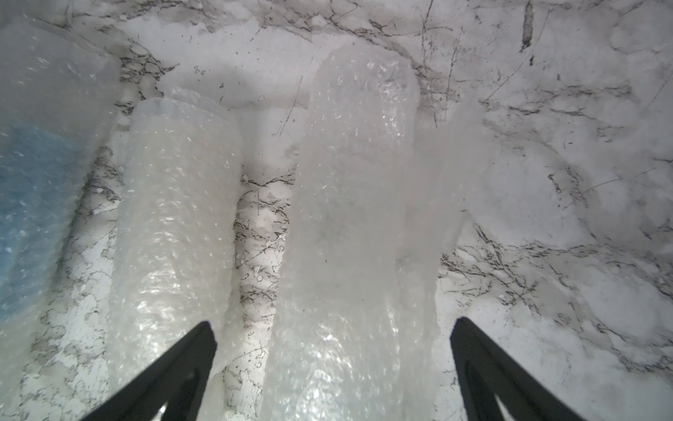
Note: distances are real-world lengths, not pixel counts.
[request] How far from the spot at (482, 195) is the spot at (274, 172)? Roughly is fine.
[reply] 195 mm
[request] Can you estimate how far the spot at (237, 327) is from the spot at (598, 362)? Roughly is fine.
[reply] 334 mm
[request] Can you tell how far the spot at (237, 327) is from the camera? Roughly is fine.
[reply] 200 mm
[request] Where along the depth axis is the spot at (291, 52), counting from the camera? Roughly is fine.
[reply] 220 mm
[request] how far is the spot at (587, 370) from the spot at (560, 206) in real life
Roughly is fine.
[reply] 144 mm
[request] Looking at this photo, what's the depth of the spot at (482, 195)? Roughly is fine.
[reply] 223 mm
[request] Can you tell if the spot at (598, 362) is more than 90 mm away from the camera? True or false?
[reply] True
